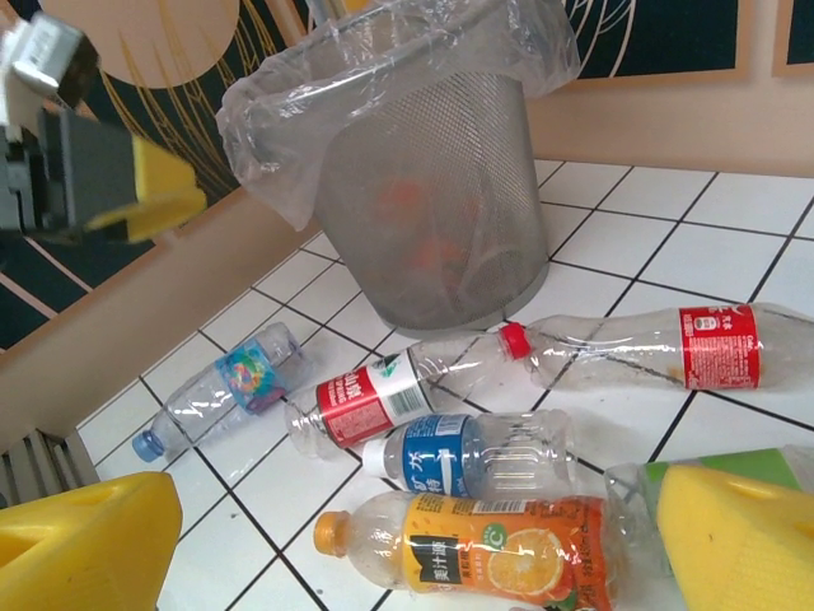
Distance and direction, both horizontal and vertical, from the gripper's aim to the orange juice bottle @ <547, 554>?
[A] 7.7 centimetres to the left, 17.5 centimetres down
[B] 7.7 centimetres to the right, 17.5 centimetres up
[C] 7.7 centimetres to the left, 17.5 centimetres up
[D] 7.7 centimetres to the right, 17.5 centimetres down

D

State the lateral offset of the blue-labelled bottle @ <490, 457> with respect to the gripper tips.
[A] 5.7 centimetres to the right
[B] 5.7 centimetres to the left

A

tcp to the orange juice bottle @ <547, 554> along the approach axis, how far
[A] 12.2 centimetres
[B] 24.6 centimetres

A

